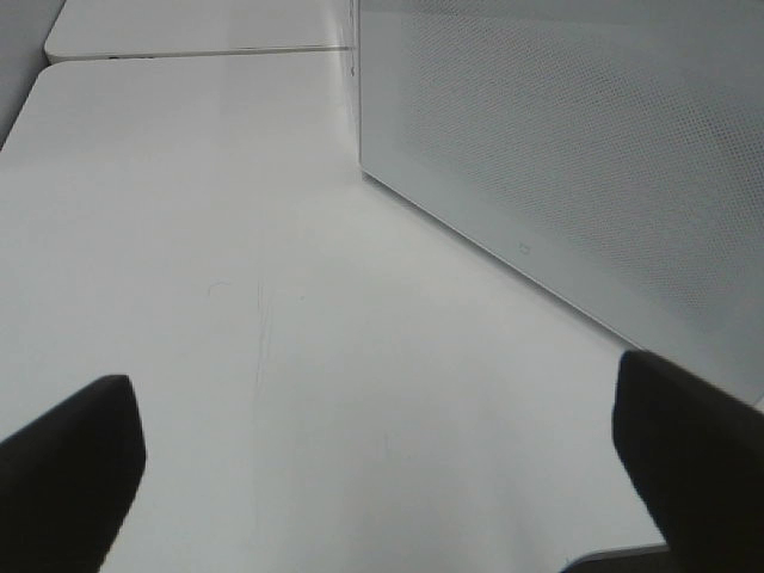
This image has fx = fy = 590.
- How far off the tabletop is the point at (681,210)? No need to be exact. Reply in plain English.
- Measured up from the tabletop, the point at (681,210) is at 14 cm.
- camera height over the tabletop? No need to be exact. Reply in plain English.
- The camera is 37 cm above the tabletop.
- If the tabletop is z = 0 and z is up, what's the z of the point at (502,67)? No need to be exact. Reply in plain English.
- Measured up from the tabletop, the point at (502,67) is at 17 cm.
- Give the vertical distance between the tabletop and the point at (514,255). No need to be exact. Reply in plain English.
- The point at (514,255) is 2 cm above the tabletop.
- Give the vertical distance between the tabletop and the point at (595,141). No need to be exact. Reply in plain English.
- Relative to the tabletop, the height of the point at (595,141) is 15 cm.
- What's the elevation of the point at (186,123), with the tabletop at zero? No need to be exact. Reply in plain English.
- Relative to the tabletop, the height of the point at (186,123) is 0 cm.
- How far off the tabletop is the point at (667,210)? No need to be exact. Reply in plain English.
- Measured up from the tabletop, the point at (667,210) is at 13 cm.
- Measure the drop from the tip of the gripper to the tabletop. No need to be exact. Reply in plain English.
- The tool tip's height over the tabletop is 25 cm.
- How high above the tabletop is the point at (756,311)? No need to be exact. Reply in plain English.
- Measured up from the tabletop, the point at (756,311) is at 10 cm.
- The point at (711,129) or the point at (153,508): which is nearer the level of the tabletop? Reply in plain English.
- The one that's lower is the point at (153,508).
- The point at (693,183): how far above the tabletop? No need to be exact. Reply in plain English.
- Measured up from the tabletop, the point at (693,183) is at 15 cm.
